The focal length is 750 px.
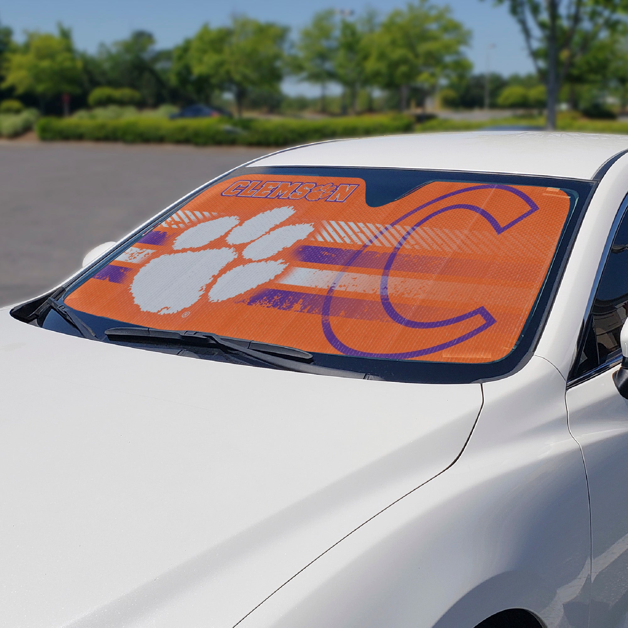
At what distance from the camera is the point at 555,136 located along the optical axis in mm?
2971

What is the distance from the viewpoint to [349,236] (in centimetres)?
245

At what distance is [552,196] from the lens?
7.49 feet

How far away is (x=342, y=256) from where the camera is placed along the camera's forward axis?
2.39 m

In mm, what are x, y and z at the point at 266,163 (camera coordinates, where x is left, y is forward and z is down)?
(196, 3070, -621)

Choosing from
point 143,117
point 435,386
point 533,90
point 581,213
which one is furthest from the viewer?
point 533,90

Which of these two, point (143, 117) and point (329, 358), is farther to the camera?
point (143, 117)

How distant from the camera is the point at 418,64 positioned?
4631cm

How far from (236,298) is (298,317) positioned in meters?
0.26

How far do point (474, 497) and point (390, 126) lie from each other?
3503cm

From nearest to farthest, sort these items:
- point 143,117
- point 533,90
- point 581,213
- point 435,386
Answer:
1. point 435,386
2. point 581,213
3. point 143,117
4. point 533,90

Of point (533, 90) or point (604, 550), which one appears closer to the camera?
point (604, 550)

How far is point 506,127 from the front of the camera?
22766 millimetres

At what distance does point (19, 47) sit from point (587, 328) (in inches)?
2894

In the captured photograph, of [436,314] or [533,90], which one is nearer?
[436,314]

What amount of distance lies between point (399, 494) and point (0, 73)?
7253 cm

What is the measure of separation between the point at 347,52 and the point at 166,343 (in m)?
53.3

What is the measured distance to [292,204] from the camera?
8.87 feet

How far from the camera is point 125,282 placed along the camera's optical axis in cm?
264

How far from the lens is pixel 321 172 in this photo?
2793 mm

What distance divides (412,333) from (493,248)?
0.40m

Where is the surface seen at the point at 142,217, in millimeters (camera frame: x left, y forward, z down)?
(3091, 13430, -1733)

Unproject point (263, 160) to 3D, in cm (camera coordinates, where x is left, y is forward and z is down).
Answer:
(21, 313, -64)
